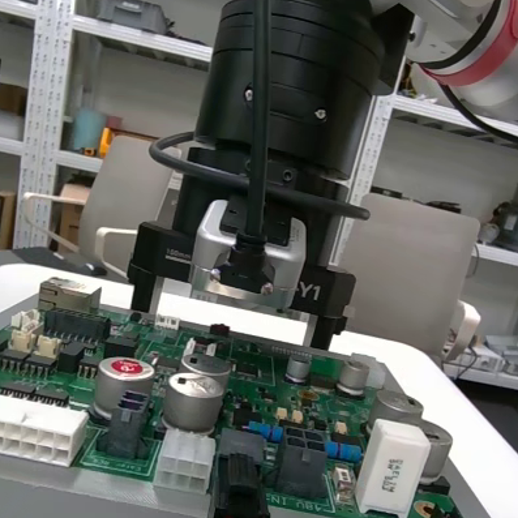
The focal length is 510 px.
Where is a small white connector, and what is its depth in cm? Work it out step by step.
Position in the image: (393, 462)
Edges: (380, 510), (406, 424)
Span in the image = √((406 - 380)² + (510 - 424)²) = 90 px
Real span ≈ 2.5 cm
Depth = focal length × real span / span in the image = 510 × 2.5 / 90 = 14.2 cm
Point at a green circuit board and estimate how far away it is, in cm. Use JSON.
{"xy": [256, 375], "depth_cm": 22.4}
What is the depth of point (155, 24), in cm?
215.3
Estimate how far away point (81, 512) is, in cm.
13.0
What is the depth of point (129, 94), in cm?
263.9
